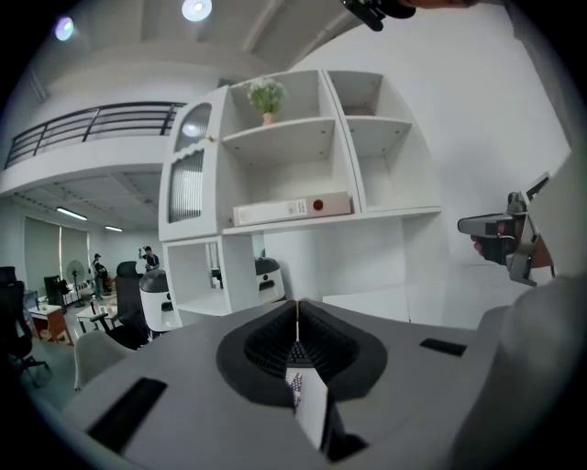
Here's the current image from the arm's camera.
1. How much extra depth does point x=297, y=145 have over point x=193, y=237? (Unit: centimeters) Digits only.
9.7
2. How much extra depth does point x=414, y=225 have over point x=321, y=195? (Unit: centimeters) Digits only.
12.0
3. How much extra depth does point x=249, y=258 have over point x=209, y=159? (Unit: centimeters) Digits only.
16.9
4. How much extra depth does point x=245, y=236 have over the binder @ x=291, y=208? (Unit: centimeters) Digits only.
17.6
